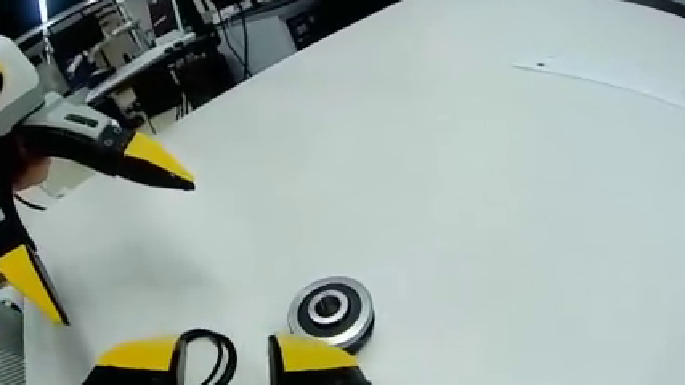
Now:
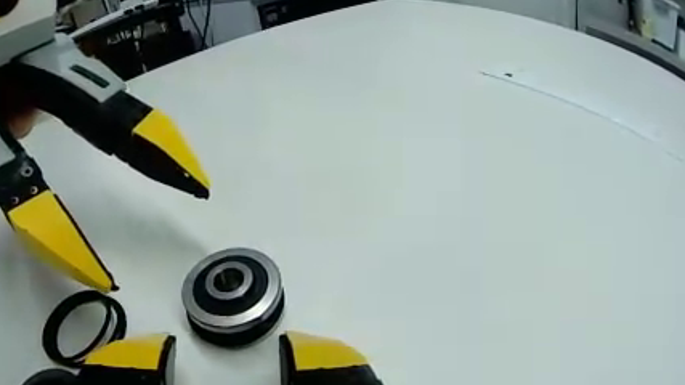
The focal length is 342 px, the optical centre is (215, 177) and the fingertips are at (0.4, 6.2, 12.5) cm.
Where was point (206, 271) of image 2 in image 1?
[308, 299]
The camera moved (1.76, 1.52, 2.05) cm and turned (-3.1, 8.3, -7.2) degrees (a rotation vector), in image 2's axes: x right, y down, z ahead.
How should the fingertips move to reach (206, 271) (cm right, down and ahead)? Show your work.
Same point in image 1: (308, 299)
Lens distortion: too large to triangulate
Depth ≈ 14.2 cm
Right of the camera = (x - centre x) × depth / focal length = (206 - 215) × 14.2 / 342 = -0.4 cm
Down from the camera = (y - centre y) × depth / focal length = (271 - 177) × 14.2 / 342 = 3.9 cm
Offset = (right, down, depth) - fingertips = (-0.4, 3.9, 14.2) - (0.4, 6.2, 12.5) = (-0.8, -2.3, 1.7) cm
Would the fingertips close on that exact spot? no
